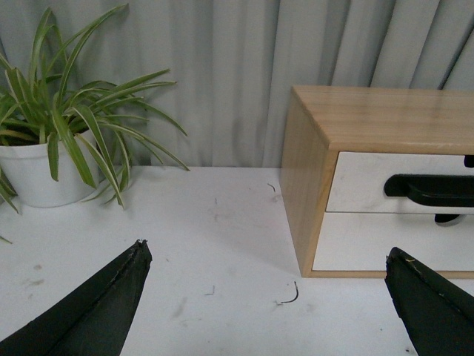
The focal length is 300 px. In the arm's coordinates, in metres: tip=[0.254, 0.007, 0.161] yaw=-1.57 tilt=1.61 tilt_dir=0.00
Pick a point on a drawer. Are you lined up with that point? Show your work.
Drawer: at (355, 182)
Spot straight below the gripper: below the image
Gap right in the image: about 0.131 m
Gap up in the image: about 0.216 m
Image right, in the arm's axes = (cos(yaw), sin(yaw)) = (cos(-1.57), sin(-1.57)) = (0.001, -1.000)
Image up, in the arm's axes = (-sin(yaw), cos(yaw)) = (1.000, 0.001)
Move = gap right * image right + gap up * image up = 0.131 * (0.001, -1.000) + 0.216 * (1.000, 0.001) = (0.216, -0.131) m
Target = tip + move = (0.254, 0.007) + (0.216, -0.131) = (0.470, -0.124) m
Length of the move = sqrt(0.216^2 + (-0.131)^2) = 0.253 m
Lined up (within 0.02 m)? 0.253 >= 0.02, so no
